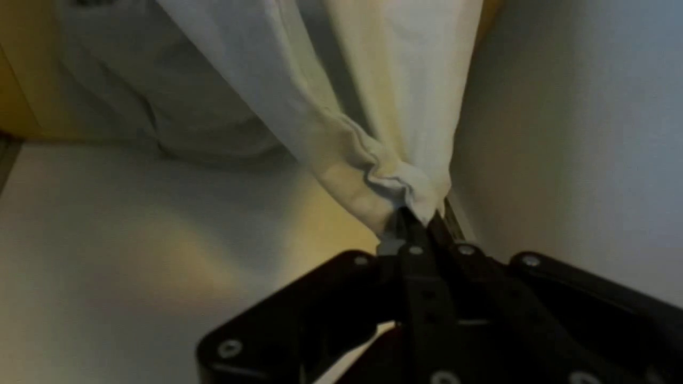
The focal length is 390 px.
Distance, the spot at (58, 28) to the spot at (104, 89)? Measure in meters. 0.068 meters
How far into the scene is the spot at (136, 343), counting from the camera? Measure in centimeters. 40.7 centimeters
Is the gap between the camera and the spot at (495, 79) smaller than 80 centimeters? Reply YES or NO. YES
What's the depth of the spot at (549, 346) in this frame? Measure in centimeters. 7.7 centimeters
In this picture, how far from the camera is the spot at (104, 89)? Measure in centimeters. 42.0 centimeters
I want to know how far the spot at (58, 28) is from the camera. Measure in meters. 0.393 meters
